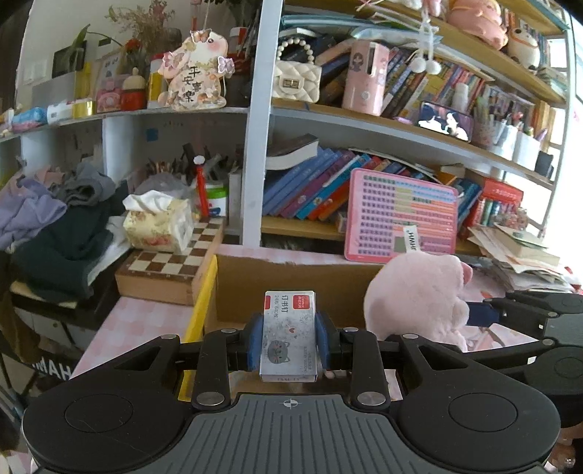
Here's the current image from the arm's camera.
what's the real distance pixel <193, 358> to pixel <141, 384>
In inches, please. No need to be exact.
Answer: 1
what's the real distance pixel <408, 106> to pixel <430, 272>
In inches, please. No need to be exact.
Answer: 23
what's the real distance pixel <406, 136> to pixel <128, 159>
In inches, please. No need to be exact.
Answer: 32
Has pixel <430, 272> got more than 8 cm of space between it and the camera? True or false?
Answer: True.
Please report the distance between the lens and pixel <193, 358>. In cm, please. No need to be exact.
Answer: 9
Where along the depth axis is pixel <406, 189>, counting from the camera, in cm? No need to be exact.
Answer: 64
